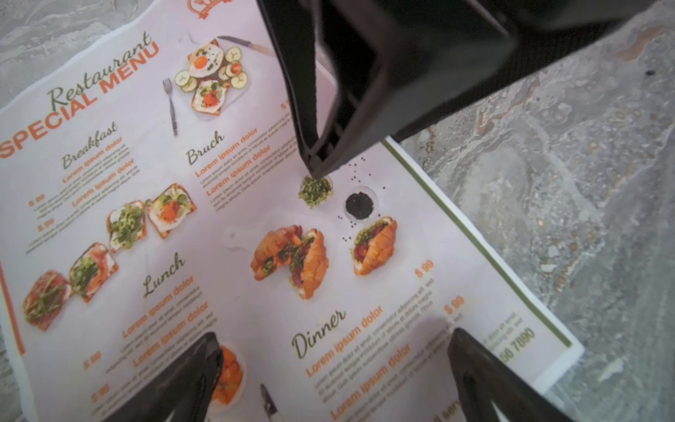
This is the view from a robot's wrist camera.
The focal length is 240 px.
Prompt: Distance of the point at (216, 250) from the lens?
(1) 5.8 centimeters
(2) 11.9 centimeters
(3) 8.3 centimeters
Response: 2

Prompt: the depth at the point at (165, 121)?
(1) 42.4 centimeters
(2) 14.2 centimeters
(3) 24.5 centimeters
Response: 2

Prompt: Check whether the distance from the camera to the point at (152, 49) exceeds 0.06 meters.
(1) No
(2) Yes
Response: 2

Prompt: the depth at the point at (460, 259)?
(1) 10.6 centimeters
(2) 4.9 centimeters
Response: 1

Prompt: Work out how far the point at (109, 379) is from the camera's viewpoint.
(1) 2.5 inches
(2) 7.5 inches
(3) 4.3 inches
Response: 3

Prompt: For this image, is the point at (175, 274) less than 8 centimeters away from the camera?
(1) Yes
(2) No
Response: 2

